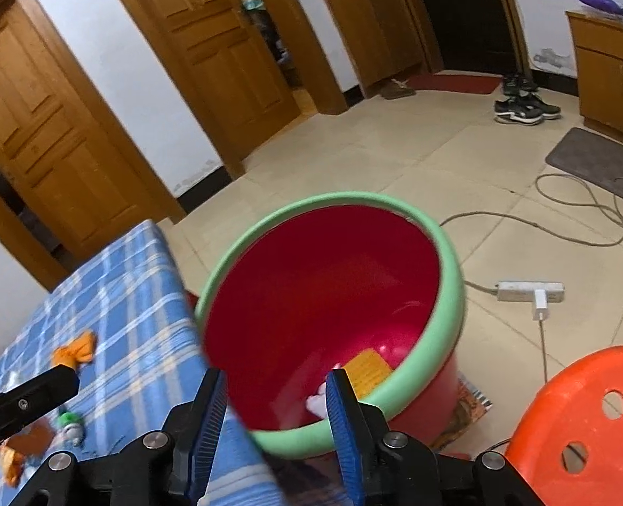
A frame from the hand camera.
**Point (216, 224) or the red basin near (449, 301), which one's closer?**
The red basin near (449, 301) and point (216, 224) differ in depth, and the closer of them is the red basin near (449, 301).

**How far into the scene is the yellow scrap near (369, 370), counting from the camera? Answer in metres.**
Looking through the camera, the yellow scrap near (369, 370) is about 0.42 metres away.

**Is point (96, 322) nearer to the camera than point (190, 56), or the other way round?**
From the camera's viewpoint, the closer of point (190, 56) and point (96, 322) is point (96, 322).

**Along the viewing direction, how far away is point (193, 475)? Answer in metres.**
Point (193, 475) appears at a camera distance of 0.06 metres.

